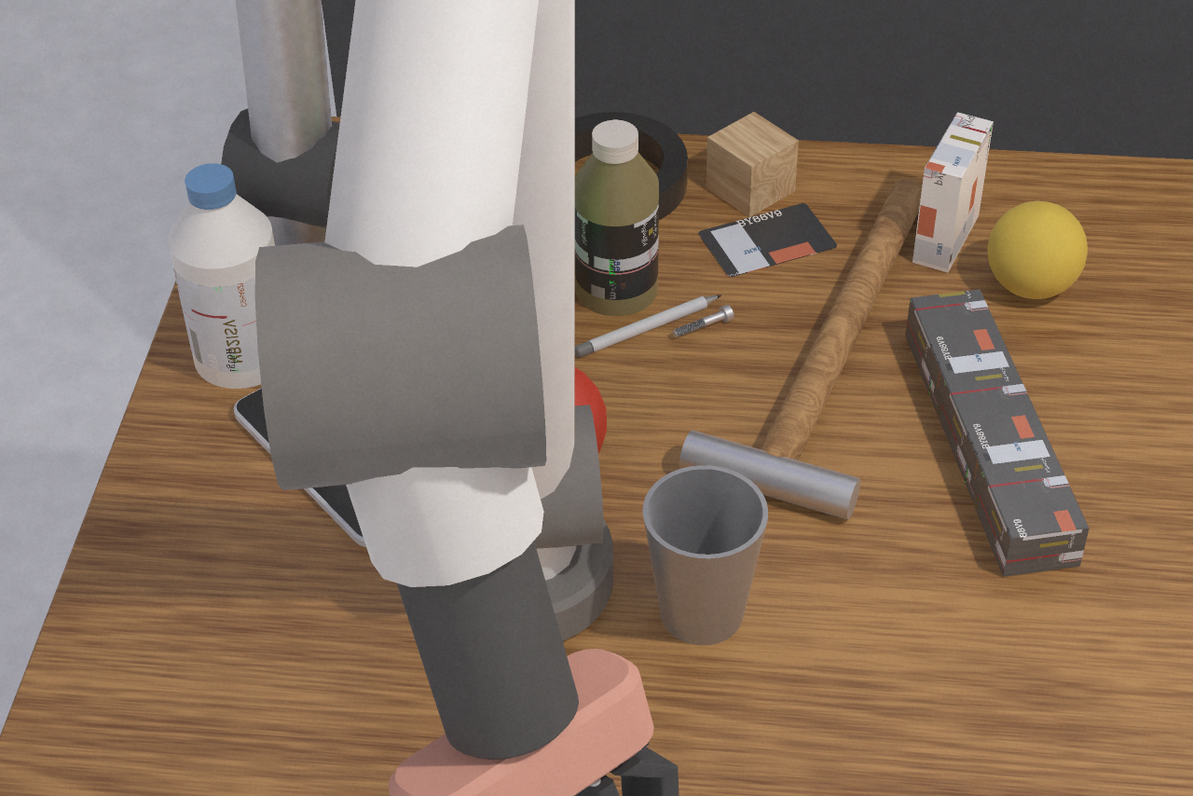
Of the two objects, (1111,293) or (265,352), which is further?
(1111,293)

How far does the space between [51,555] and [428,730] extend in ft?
4.590

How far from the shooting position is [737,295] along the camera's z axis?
1.364 metres

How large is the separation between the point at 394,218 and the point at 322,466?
8.2 cm

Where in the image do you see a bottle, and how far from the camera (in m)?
(616, 224), 1.293 m

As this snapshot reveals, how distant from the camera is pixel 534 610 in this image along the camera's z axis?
2.209ft

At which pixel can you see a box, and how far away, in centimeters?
[995,434], 121.4 centimeters

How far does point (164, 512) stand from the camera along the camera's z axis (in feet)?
4.028

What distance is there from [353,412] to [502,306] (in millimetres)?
57

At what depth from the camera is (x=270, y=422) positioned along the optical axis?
60.7 centimetres

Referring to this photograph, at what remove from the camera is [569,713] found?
0.696 meters

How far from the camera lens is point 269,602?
3.853ft

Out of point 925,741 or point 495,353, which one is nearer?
point 495,353

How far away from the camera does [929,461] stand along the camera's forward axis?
1248 mm

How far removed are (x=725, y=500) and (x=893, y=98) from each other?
2.601 ft

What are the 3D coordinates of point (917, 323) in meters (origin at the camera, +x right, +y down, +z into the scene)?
(0.212, -0.049, 1.297)

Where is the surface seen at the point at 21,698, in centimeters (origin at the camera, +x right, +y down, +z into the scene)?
(-32.9, 17.2, 112.7)

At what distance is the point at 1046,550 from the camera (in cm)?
116.8
